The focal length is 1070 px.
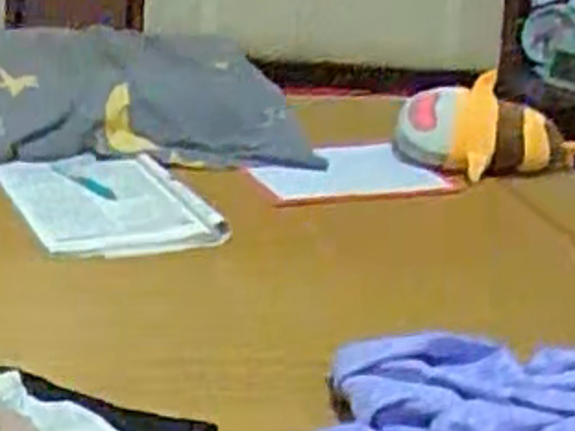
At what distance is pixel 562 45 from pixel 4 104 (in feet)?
3.112

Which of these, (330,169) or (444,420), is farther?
(330,169)

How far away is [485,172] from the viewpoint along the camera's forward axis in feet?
5.280

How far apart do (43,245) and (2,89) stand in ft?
0.873

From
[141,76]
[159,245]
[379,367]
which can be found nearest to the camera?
[379,367]

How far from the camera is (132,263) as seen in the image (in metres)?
1.253

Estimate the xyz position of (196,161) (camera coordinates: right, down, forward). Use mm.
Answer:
(-126, -75, 1497)

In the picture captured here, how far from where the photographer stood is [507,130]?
157.1 cm

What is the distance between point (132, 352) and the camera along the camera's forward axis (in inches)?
50.54

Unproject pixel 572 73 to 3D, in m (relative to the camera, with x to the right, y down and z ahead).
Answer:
(0.464, -0.233, 1.871)

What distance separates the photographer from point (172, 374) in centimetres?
127.4

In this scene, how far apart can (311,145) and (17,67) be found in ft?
1.426

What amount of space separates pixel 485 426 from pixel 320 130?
2.514 feet

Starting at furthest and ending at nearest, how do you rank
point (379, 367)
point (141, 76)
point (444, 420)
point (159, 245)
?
point (141, 76) > point (159, 245) > point (379, 367) > point (444, 420)

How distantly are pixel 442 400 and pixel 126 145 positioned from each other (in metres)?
0.709

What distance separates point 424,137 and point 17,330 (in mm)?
650

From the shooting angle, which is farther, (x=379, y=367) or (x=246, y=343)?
(x=246, y=343)

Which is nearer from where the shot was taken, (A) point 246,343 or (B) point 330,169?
(A) point 246,343

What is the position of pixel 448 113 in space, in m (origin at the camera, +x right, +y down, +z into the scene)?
(0.220, -0.140, 1.549)

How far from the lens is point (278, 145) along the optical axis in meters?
1.550

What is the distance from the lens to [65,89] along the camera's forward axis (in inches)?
56.18

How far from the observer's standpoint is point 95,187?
137.5cm

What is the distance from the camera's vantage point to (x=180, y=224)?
1.259 meters
